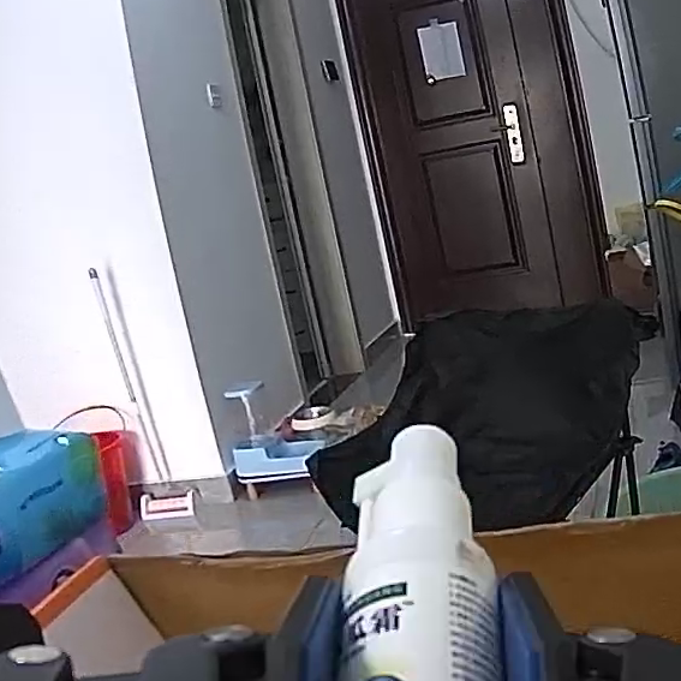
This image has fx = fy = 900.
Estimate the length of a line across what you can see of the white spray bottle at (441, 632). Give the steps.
True span ≈ 2.1 cm
Edges: (344, 632), (497, 632)
Span in the image = 497 - 344 = 153 px
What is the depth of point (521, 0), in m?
4.252
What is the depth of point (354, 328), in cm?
407.0
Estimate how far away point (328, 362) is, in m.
3.997
